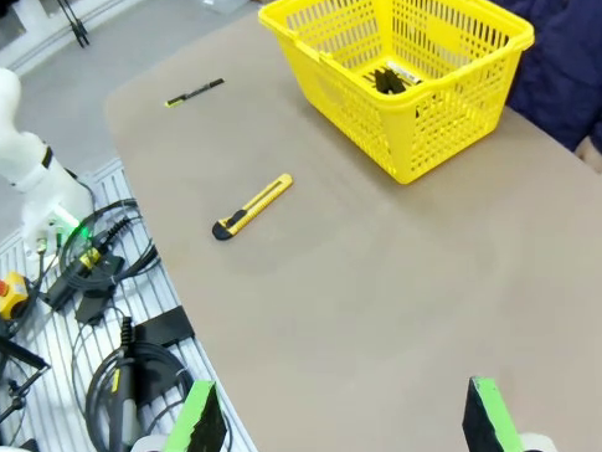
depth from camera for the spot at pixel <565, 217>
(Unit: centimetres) 51.0
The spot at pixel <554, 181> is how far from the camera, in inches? 21.4
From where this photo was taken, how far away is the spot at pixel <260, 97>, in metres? 0.871
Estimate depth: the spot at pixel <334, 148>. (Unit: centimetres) 71.5
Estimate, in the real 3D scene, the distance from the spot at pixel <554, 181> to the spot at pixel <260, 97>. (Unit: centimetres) 56.7
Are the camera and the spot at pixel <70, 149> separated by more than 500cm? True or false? false
